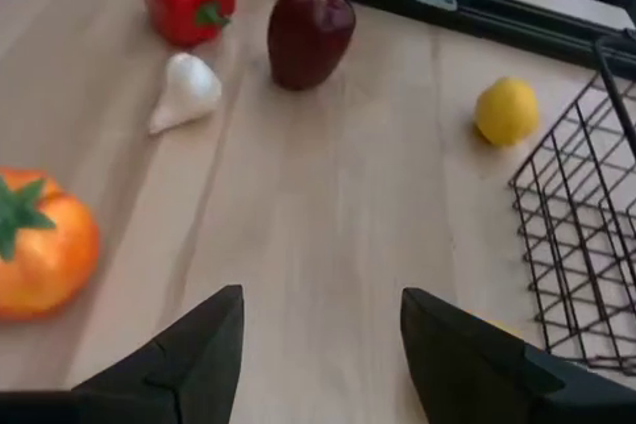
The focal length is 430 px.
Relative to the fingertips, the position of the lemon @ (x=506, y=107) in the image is higher.
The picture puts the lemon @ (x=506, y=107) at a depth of 37.3 cm.
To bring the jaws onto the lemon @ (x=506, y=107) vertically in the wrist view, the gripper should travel 2.9 cm up.
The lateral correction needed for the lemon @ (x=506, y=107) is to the right.
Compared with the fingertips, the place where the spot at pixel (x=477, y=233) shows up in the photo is higher.
